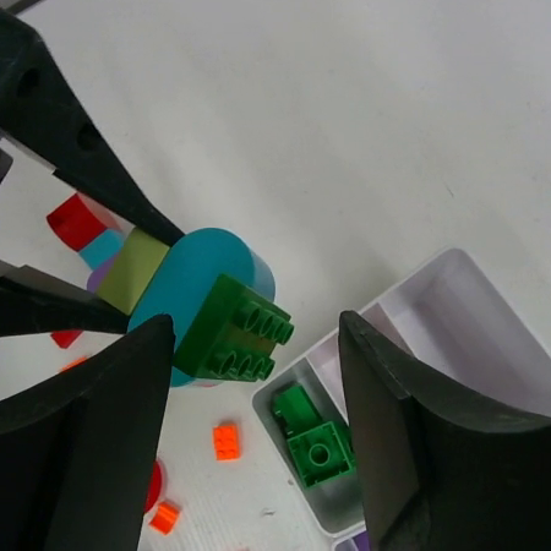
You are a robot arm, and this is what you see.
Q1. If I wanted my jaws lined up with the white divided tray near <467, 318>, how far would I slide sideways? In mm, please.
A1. Around 126 millimetres to the right.

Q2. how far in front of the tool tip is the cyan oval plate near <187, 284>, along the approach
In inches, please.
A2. Around 1.2 inches forward.

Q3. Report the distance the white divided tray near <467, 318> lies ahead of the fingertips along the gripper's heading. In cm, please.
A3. Around 8.3 centimetres to go.

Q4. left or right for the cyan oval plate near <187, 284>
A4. For the cyan oval plate near <187, 284>, it's left.

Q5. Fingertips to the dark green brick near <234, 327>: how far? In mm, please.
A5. About 7 millimetres.

